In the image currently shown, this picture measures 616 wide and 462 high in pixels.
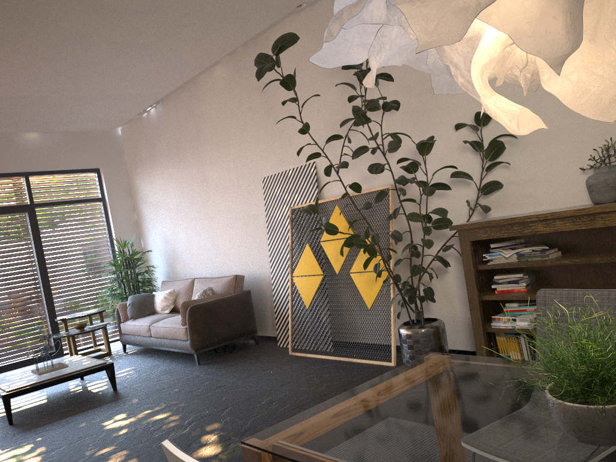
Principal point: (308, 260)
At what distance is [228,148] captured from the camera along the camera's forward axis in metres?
6.81

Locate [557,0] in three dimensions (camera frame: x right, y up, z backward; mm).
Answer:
(461, 479, -983)

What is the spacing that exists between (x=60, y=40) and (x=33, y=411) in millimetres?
3572

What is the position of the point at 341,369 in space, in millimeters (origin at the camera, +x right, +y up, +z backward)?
(308, -1004, -4920)

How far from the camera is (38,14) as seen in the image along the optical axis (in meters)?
4.35

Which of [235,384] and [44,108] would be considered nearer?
[235,384]

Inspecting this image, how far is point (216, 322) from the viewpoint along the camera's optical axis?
624 centimetres

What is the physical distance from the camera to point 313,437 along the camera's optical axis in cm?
158

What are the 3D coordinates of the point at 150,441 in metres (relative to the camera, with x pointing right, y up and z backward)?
(-1.14, -1.31, -3.86)

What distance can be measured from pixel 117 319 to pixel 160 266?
4.57 ft

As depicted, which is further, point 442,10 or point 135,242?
point 135,242

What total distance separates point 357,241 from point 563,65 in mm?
3562

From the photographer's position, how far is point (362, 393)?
191 cm

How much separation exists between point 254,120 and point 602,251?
162 inches

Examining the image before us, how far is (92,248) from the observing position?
8.85 meters

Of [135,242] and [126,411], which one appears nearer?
[126,411]

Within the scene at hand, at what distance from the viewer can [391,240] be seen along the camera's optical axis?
4.82m

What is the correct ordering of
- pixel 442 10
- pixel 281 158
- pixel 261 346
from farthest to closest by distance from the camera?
pixel 261 346 > pixel 281 158 > pixel 442 10

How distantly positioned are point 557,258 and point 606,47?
110 inches

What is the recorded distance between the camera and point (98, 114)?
24.8 feet

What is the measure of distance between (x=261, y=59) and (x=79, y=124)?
182 inches

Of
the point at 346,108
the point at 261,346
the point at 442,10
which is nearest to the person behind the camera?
the point at 442,10

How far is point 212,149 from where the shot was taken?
279 inches
